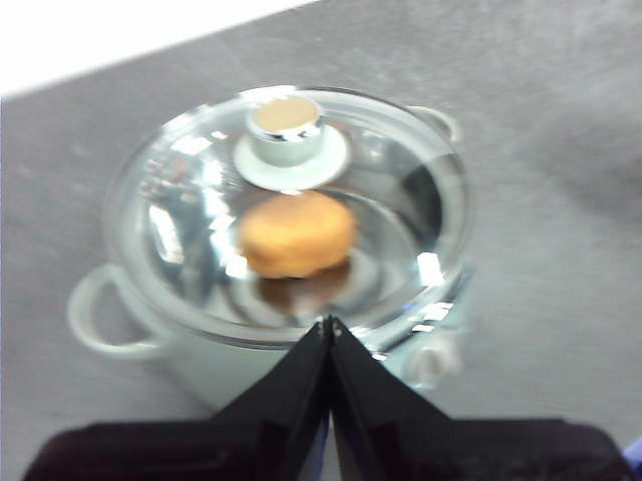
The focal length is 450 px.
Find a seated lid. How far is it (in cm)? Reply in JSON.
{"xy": [292, 210], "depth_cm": 33.3}
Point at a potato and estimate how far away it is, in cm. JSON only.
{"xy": [298, 233], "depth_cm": 32.5}
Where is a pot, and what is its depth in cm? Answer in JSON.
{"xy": [192, 346], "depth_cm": 25.5}
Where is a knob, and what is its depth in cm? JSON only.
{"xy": [288, 131], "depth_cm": 25.5}
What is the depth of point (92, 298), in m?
0.281
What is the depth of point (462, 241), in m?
0.273
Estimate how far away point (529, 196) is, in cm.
48.2
